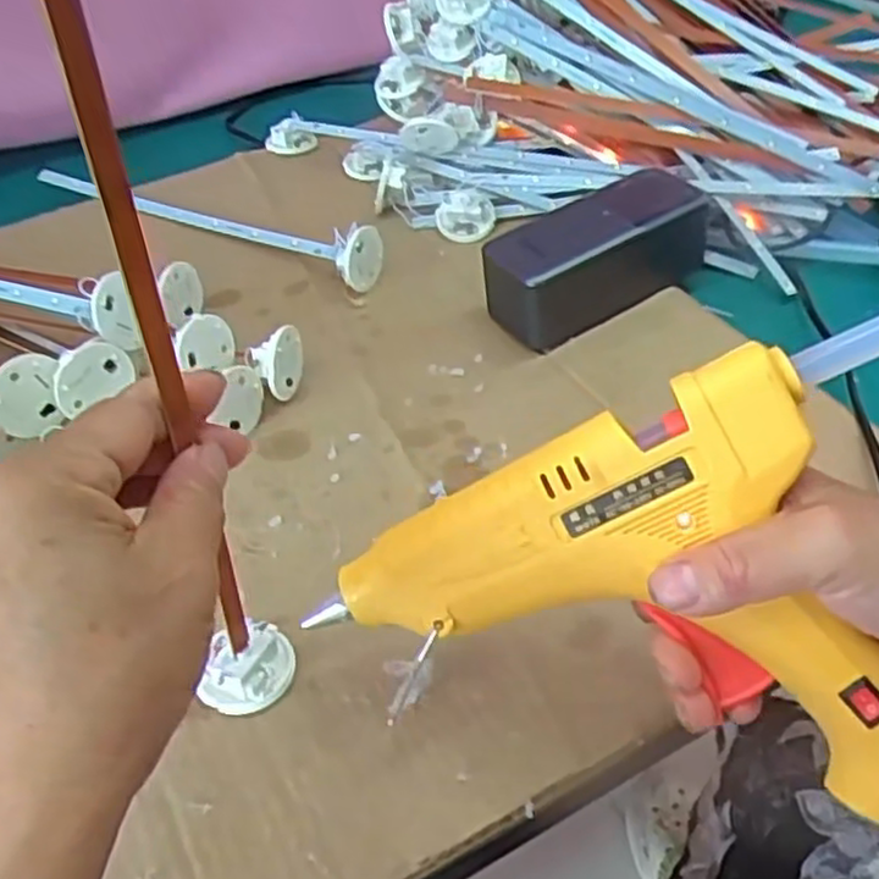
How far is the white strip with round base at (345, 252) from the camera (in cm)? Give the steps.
Opposite edges: (42, 168), (375, 284)
Real span ≈ 24.0 cm
Apparent span = √((375 − 42)² + (284 − 168)²) = 353 px
Focal length ≈ 870 px
Depth = focal length × real span / apparent span = 870 × 24.0 / 353 = 59.2 cm
